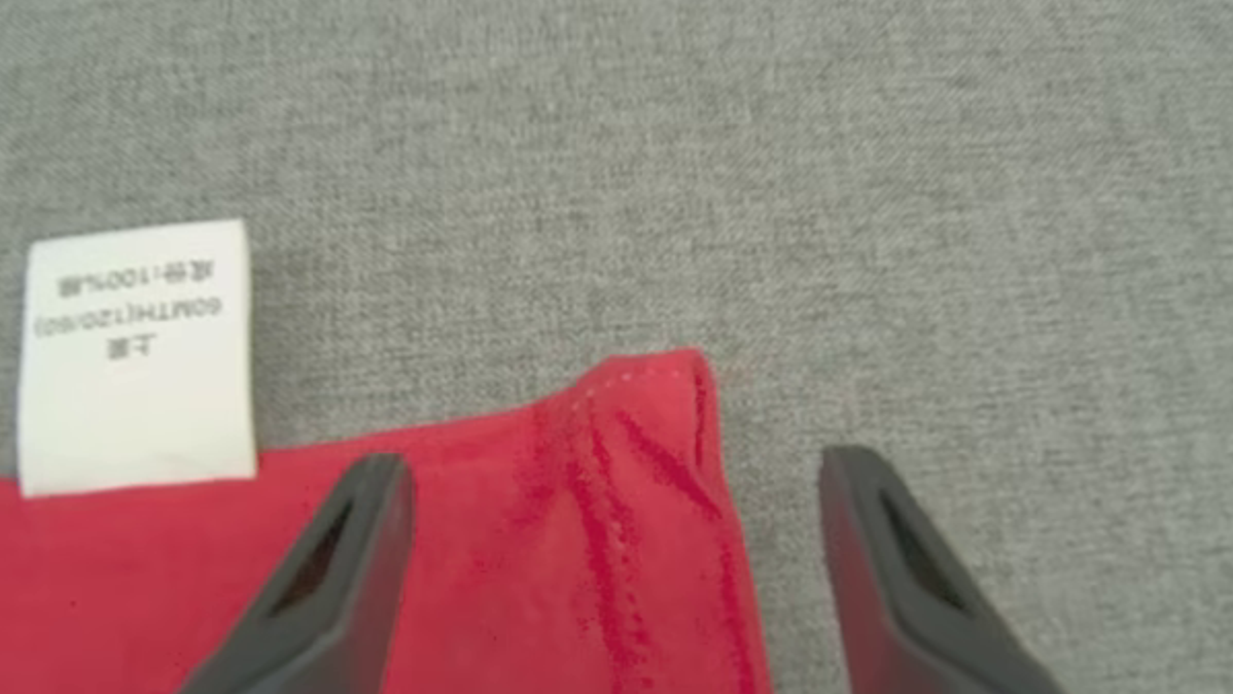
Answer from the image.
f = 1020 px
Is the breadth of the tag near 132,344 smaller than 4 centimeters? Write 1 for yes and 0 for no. 1
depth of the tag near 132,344 ~12.0 centimeters
